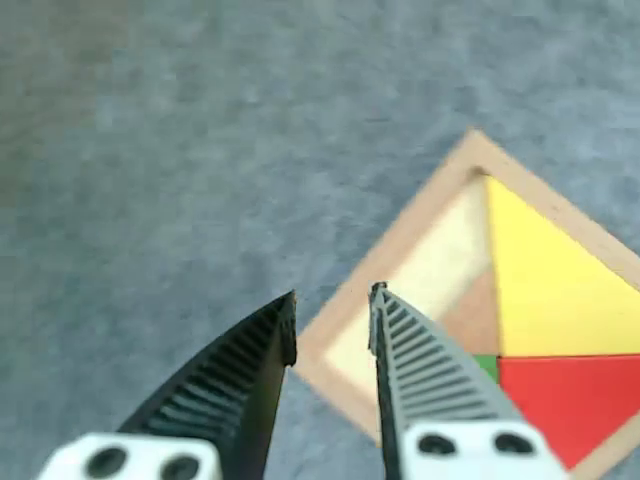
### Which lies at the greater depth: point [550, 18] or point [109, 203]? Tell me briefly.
The farther one is point [109, 203].

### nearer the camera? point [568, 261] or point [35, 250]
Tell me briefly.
Point [568, 261], it seems.

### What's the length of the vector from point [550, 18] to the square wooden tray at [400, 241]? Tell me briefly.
9.4 cm or so.

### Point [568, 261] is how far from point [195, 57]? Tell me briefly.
Looks like 16.4 cm.

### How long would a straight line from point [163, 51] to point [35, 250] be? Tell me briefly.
Straight line: 11.3 cm.

